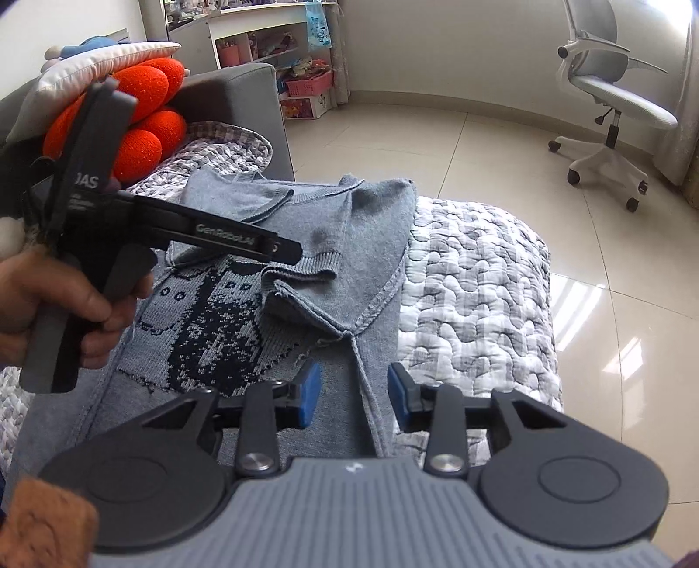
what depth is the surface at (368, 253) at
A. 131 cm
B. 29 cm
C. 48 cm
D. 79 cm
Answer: B
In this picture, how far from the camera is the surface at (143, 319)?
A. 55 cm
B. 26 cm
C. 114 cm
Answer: B
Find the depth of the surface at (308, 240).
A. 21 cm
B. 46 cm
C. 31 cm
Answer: C
